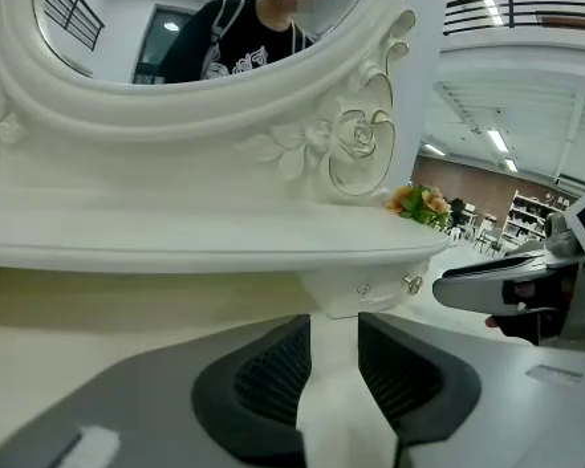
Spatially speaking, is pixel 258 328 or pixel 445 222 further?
pixel 445 222

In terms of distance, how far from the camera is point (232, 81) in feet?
0.494

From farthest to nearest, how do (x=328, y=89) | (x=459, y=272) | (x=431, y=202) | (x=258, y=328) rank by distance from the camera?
1. (x=431, y=202)
2. (x=328, y=89)
3. (x=459, y=272)
4. (x=258, y=328)

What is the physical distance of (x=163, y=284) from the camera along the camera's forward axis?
197mm

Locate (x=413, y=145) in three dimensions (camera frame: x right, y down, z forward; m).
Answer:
(0.243, -0.184, 0.337)

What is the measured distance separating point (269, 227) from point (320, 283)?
8.0 cm

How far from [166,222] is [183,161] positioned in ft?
0.250

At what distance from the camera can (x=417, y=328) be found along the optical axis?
3.09 inches

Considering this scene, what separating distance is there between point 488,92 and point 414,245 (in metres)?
3.514

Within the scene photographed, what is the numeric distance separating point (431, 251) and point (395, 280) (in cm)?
4.9

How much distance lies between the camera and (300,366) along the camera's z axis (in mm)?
100

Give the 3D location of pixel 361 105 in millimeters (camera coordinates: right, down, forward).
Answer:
(83, -167, 216)

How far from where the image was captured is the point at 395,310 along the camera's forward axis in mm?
213

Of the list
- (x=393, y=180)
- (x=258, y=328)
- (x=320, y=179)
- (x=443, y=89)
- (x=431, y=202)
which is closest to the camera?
(x=258, y=328)

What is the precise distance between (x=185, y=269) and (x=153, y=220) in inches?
2.13

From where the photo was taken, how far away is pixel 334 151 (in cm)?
22.4

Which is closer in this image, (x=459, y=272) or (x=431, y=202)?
(x=459, y=272)

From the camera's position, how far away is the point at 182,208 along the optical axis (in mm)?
161

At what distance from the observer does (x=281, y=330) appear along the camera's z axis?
0.096 m

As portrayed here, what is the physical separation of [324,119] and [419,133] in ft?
0.882

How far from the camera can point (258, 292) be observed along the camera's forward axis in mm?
217

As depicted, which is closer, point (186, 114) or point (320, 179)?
point (186, 114)

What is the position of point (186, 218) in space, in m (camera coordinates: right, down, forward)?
(-0.078, -0.011, 0.144)
